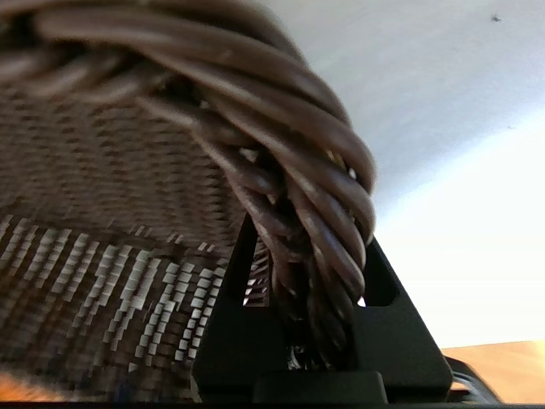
**Let me know the depth of pixel (525,43). No need to be exact. Answer in a sentence.**
Pixel (525,43) lies at roughly 17 centimeters from the camera.

**How far does the camera sit from pixel (351,82)? No need to be exact. Answer in a sentence.**
The distance from the camera to pixel (351,82) is 21 centimeters.

**Depth reading at pixel (464,29)? No need to be exact. Answer in a sentence.**
The scene depth at pixel (464,29) is 18 centimeters.

**Looking at this photo, what's the depth of pixel (533,80)? No need to be exact. Answer in a sentence.**
The range from the camera to pixel (533,80) is 18 centimeters.

**What's the straight distance from pixel (306,21) over to pixel (533,80)? No need to be exact. Answer in a sentence.**
distance from pixel (306,21) to pixel (533,80) is roughly 12 centimeters

